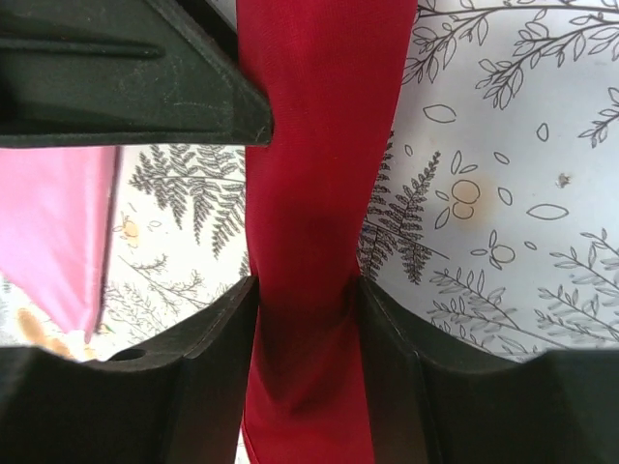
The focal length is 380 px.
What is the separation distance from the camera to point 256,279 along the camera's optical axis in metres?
0.14

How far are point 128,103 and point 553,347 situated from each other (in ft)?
0.50

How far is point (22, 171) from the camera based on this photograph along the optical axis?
241 mm

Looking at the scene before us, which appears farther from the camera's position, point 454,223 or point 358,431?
point 358,431

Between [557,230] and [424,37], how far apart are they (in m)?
0.07

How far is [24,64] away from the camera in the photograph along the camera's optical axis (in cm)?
9.6

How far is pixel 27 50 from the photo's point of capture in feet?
0.31

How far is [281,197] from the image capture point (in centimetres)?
11.9

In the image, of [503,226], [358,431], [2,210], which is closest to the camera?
[503,226]

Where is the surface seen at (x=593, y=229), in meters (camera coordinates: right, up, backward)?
(0.084, 0.002, -0.112)

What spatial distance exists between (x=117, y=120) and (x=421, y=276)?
11.3cm

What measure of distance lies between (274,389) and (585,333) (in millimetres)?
112

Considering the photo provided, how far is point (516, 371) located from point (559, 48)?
10.2 cm

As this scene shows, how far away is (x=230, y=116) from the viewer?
0.11 meters

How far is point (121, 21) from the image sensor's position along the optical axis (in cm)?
9.3

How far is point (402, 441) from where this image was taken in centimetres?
7.7

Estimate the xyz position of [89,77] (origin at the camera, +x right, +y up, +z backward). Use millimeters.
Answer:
(-58, 42, -99)

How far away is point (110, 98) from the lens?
0.10 metres

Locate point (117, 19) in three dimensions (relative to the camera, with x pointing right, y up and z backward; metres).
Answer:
(-0.048, 0.054, -0.093)

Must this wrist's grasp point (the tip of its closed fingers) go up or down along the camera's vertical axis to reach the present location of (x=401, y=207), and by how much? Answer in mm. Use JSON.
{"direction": "up", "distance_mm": 30}

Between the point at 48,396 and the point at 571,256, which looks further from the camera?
the point at 571,256

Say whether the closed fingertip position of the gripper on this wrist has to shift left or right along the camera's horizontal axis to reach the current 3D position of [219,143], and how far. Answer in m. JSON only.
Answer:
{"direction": "left", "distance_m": 0.025}

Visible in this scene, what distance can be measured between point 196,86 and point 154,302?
0.527 ft

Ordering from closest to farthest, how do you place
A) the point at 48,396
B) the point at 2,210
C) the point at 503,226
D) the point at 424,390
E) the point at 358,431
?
1. the point at 48,396
2. the point at 424,390
3. the point at 503,226
4. the point at 358,431
5. the point at 2,210

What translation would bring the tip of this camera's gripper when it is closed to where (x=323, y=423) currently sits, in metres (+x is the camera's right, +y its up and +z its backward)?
(0.007, -0.060, -0.010)

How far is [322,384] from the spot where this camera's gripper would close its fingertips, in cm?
4.1
